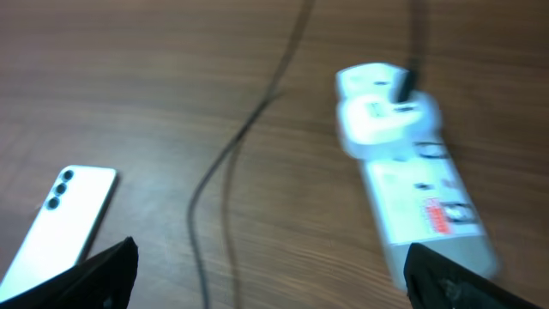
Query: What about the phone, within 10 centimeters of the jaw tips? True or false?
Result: False
